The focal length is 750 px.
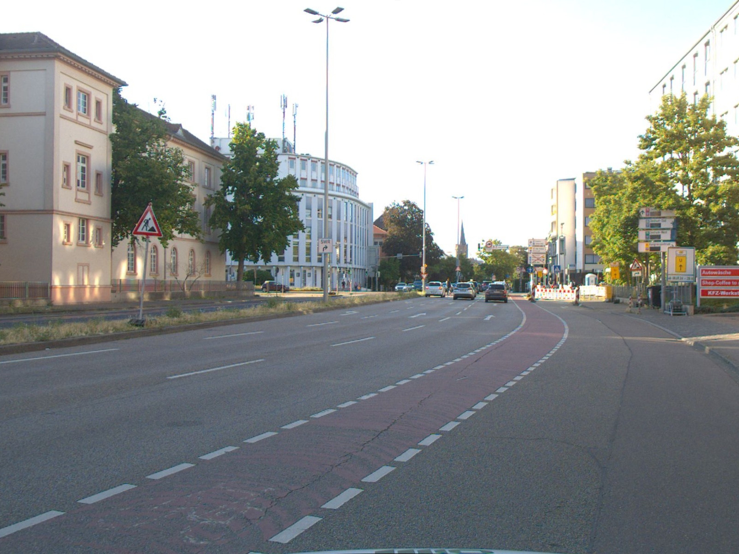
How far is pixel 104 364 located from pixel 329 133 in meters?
27.2

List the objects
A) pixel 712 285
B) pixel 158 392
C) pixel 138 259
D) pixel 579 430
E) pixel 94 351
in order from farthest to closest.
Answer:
pixel 138 259 > pixel 712 285 > pixel 94 351 > pixel 158 392 > pixel 579 430

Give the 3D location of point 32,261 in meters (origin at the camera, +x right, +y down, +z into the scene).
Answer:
(-17.84, -0.81, 40.10)

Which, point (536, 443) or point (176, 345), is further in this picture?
point (176, 345)

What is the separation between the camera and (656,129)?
129 ft

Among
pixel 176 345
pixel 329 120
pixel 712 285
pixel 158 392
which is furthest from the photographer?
pixel 329 120

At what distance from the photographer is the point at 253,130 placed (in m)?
71.7

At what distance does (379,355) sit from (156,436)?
8012mm

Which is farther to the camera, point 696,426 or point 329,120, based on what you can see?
point 329,120

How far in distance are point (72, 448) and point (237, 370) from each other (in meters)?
5.59

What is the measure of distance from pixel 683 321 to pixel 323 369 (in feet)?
71.2

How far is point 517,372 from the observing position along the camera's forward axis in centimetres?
1241

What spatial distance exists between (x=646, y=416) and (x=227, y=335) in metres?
12.6

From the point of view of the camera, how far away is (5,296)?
132 feet

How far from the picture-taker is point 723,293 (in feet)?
112

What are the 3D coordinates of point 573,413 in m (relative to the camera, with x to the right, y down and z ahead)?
(2.41, 1.54, 8.73)

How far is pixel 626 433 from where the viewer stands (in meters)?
7.66

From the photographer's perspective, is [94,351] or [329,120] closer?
[94,351]

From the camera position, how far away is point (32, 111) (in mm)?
40256

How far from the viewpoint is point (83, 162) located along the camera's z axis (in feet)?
141

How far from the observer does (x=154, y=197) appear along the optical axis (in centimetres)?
4568

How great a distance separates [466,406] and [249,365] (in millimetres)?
4846

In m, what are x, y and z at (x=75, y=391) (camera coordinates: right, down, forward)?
(-3.74, 1.39, 9.63)
